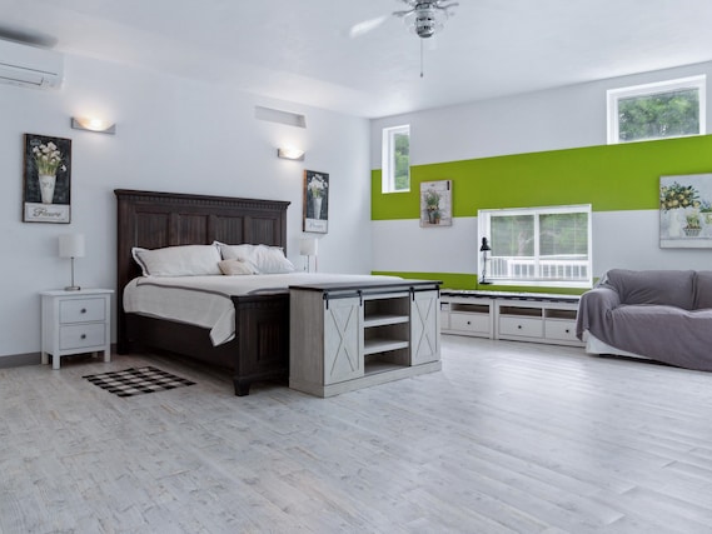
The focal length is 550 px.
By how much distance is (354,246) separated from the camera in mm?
8128

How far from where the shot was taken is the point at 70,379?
4.46 meters

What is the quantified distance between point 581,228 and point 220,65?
440cm

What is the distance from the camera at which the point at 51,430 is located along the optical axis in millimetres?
3181

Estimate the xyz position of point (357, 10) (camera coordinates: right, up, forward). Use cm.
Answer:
(1, 201, 433)

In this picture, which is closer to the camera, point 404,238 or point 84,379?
point 84,379

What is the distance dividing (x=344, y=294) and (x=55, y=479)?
2.17 m

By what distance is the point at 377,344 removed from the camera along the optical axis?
14.7 ft

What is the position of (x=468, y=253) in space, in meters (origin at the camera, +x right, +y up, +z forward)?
(1.48, 0.18, 7.35)

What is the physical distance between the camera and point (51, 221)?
5.11m

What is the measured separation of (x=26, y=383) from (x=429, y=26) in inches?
161

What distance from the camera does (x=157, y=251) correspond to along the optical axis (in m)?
5.53

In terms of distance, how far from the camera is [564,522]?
2.14 metres

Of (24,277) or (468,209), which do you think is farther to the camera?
(468,209)

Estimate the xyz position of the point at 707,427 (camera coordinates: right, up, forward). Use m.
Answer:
(2.09, -0.95, 3.36)

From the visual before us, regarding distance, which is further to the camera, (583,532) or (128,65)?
(128,65)

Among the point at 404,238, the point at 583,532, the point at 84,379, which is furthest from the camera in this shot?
the point at 404,238

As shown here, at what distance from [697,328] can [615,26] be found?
268cm

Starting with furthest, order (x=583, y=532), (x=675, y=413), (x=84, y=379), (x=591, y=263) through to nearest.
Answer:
(x=591, y=263), (x=84, y=379), (x=675, y=413), (x=583, y=532)

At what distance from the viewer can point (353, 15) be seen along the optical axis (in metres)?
4.43

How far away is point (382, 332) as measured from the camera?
4912 millimetres

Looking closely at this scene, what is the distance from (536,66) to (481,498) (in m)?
4.77

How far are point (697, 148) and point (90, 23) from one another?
5836 mm
